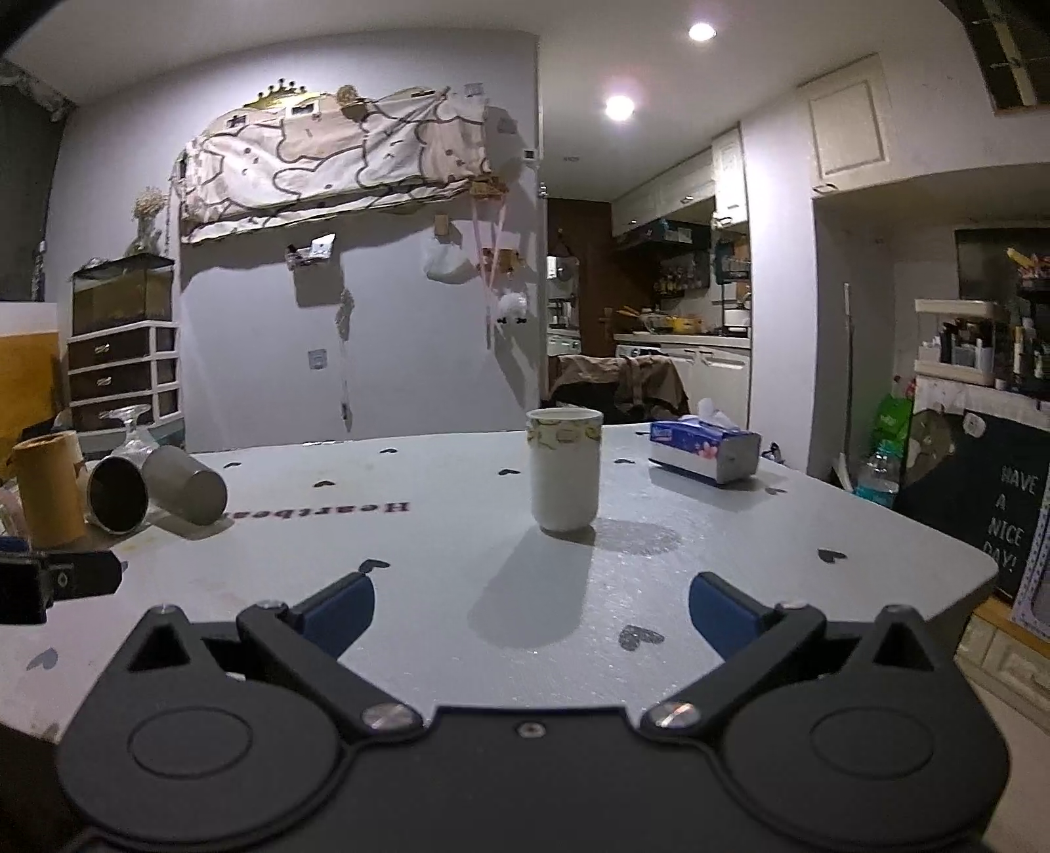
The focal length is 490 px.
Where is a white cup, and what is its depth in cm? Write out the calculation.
Position in the image: (563, 436)
Edges: (531, 470), (599, 470)
Span in the image = 599 − 531 = 68 px
Physical span ≈ 5.8 cm
Distance = focal length × physical span ÷ span in the image = 490 × 5.8 ÷ 68 = 41.8 cm
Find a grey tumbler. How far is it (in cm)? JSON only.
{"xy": [184, 487], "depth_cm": 39.7}
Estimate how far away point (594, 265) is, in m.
3.537
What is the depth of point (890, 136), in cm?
100.7
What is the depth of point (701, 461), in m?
0.547
